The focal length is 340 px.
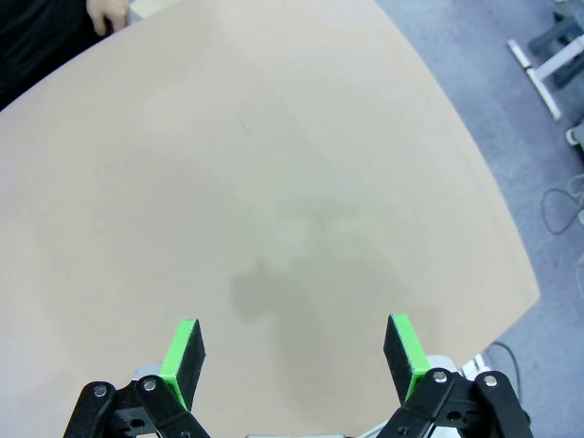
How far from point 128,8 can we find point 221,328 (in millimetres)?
606

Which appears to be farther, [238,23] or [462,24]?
[462,24]

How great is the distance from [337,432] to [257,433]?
9.1 centimetres

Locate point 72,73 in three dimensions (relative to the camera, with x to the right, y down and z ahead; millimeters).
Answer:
(-288, -194, 359)

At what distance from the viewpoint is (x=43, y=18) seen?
15.92 inches

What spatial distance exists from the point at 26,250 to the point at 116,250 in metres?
0.131

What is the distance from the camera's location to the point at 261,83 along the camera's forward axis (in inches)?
15.03

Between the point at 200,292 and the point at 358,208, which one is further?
the point at 358,208

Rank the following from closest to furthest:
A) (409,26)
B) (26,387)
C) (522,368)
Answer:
(26,387) → (522,368) → (409,26)

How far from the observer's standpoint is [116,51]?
1.210ft

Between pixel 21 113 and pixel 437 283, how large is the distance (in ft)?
1.897

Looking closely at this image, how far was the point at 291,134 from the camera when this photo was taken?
377mm

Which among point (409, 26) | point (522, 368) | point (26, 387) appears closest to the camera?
point (26, 387)

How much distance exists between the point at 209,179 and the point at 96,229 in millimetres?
142

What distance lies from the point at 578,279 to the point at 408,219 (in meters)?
1.736

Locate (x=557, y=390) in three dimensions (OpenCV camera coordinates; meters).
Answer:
(1.423, 0.905, 1.274)

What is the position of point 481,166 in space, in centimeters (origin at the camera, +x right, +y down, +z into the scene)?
(24.6, -7.0, 39.8)

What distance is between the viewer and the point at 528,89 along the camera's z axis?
1487mm

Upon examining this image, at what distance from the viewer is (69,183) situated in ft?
1.130

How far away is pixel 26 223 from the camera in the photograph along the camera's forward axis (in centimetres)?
33.2

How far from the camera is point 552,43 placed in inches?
60.58

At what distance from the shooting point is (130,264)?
0.342 metres

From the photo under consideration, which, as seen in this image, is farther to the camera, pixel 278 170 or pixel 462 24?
pixel 462 24
